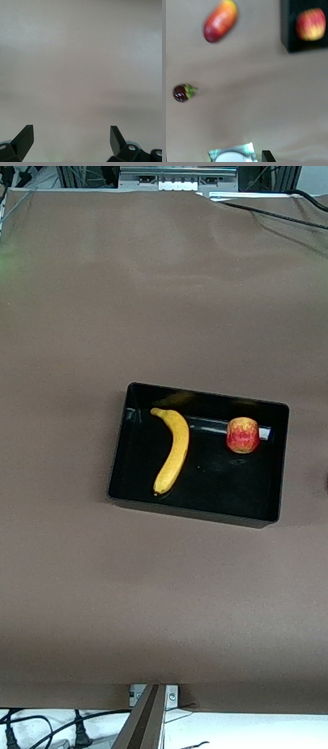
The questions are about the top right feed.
Would a ruler show the red-yellow mango near (220, 20) as wider than 8.4 cm?
=> no
How much distance lies between the small dark mangosteen near (183, 92) and the red-yellow mango near (220, 20), point to point?
=> approx. 24.4 cm
The red-yellow mango near (220, 20) — how long is it?
=> approx. 11.6 cm
Give me the range from the camera to the red-yellow mango near (220, 20).
=> approx. 41.3 cm
